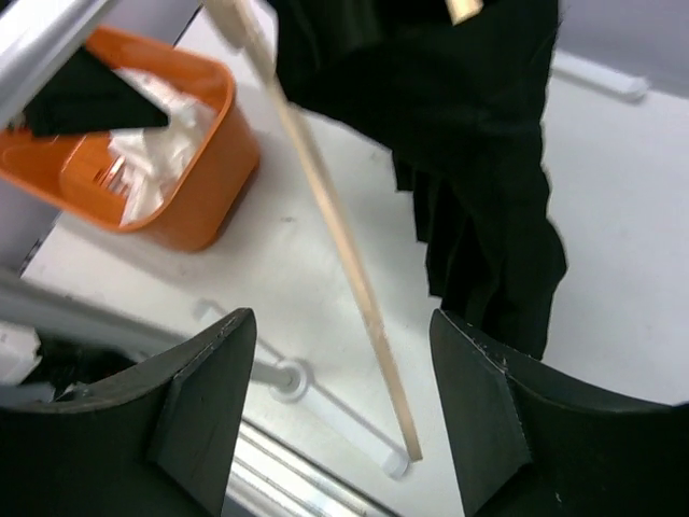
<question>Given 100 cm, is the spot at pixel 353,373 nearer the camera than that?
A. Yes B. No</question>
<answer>A. Yes</answer>
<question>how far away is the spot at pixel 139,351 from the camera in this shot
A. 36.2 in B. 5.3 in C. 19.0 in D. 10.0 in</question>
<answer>D. 10.0 in</answer>
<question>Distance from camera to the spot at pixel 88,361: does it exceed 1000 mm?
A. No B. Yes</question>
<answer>A. No</answer>
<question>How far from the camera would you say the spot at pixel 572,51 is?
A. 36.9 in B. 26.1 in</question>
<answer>B. 26.1 in</answer>
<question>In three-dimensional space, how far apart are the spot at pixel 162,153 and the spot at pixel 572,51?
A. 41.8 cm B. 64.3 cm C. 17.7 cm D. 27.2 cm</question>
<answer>B. 64.3 cm</answer>
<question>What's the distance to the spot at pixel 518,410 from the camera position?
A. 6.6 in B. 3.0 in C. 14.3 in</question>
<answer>B. 3.0 in</answer>
